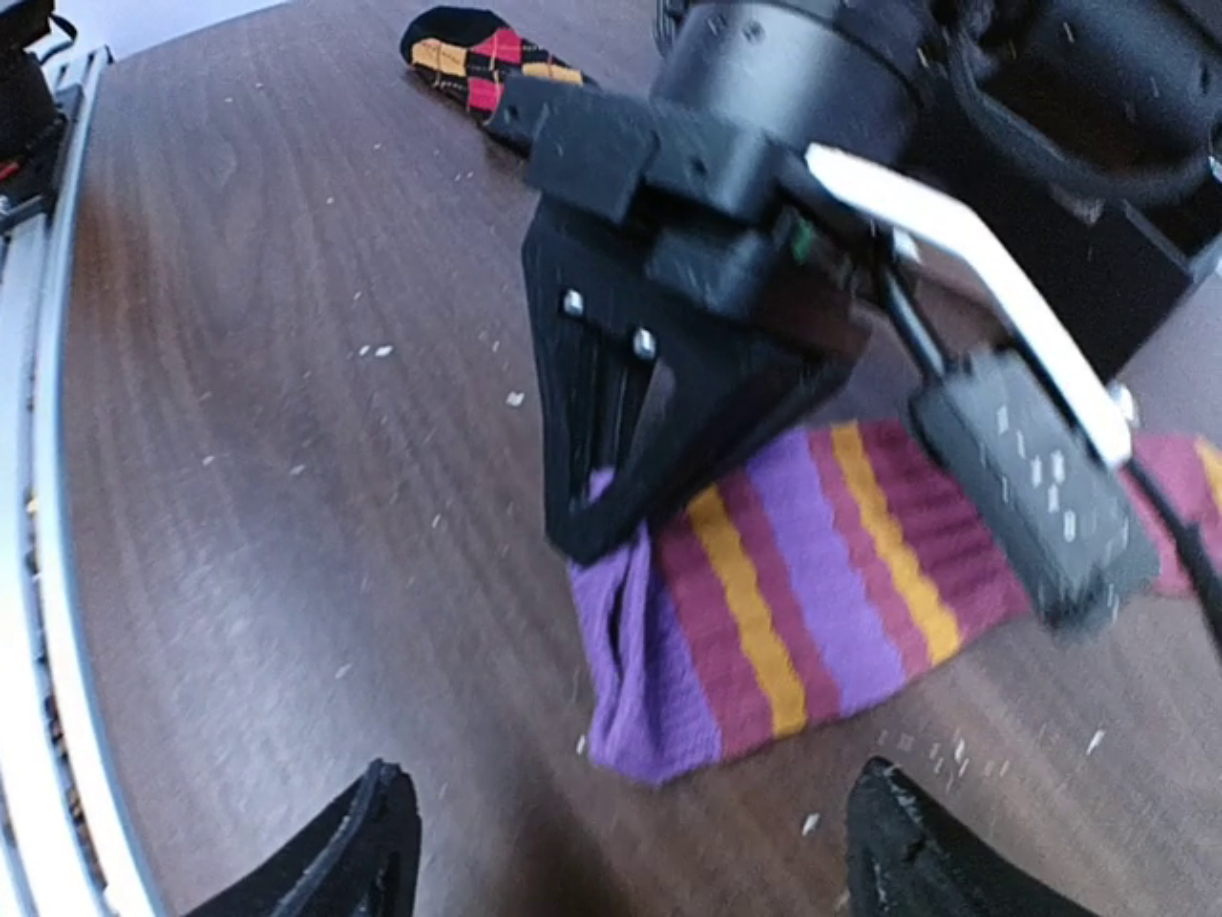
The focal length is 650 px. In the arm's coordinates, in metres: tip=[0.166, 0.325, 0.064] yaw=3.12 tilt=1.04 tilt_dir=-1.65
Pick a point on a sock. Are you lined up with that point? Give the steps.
Sock: pixel (833, 568)
Where the gripper would land if it went straight down: (607, 820)
Offset right in the image ≈ 0.064 m
Offset up in the image ≈ 0.065 m
Image right, in the arm's axes = (cos(yaw), sin(yaw)) = (cos(3.12), sin(3.12)) = (-1.000, 0.022)
Image up, in the arm's axes = (-sin(yaw), cos(yaw)) = (-0.022, -1.000)
Move = offset right × image right + offset up × image up = 0.064 × (-1.000, 0.022) + 0.065 × (-0.022, -1.000) = (-0.065, -0.064) m
Target = tip + move = (0.166, 0.325) + (-0.065, -0.064) = (0.101, 0.261) m
Length of the move = √((-0.065)² + (-0.064)²) = 0.091 m
Lined up (within 0.02 m)? 0.091 ≥ 0.02, so no
